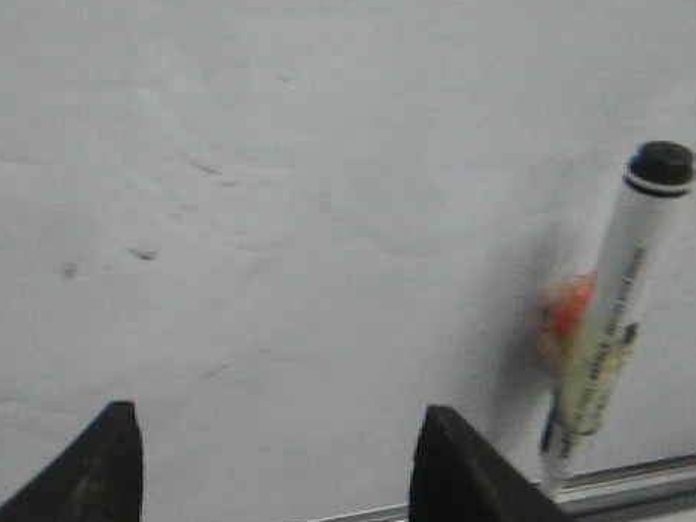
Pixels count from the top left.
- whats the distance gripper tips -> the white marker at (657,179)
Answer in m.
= 0.116
